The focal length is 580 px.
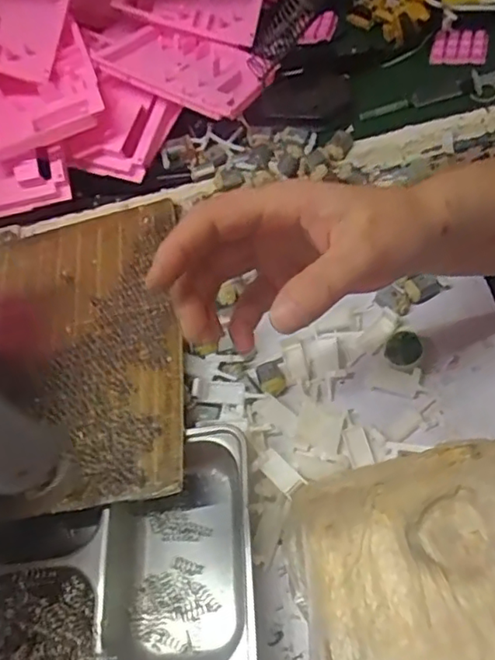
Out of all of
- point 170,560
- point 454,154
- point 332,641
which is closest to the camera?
point 332,641

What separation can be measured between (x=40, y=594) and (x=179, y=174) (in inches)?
16.56

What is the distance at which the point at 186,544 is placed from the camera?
0.429 m

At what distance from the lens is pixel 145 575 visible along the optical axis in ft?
1.390

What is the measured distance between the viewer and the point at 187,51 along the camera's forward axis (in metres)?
0.687

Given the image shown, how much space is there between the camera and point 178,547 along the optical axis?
16.89 inches

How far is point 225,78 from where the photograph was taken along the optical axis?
0.664 metres

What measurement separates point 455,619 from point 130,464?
0.246m

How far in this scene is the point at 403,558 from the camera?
1.200 feet

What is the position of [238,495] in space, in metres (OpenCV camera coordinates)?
(-0.007, 0.129, 0.439)

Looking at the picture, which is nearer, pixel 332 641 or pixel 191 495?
pixel 332 641

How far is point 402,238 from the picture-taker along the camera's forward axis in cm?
27.9

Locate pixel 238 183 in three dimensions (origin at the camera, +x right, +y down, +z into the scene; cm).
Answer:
(-0.7, -14.3, 59.2)

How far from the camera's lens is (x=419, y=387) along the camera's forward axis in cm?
45.3

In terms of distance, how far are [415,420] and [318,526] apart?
0.118 metres

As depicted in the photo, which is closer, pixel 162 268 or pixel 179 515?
pixel 162 268

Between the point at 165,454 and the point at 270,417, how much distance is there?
0.092 metres

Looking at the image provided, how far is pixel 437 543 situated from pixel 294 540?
9.9cm

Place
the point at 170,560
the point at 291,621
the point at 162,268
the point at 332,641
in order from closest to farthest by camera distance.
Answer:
the point at 162,268, the point at 332,641, the point at 291,621, the point at 170,560

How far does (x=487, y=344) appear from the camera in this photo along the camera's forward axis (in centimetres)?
46.1

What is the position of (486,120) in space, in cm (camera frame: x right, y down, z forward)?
(23.6, -20.4, 57.0)

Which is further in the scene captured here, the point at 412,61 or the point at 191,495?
the point at 412,61

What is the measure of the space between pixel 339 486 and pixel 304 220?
201mm
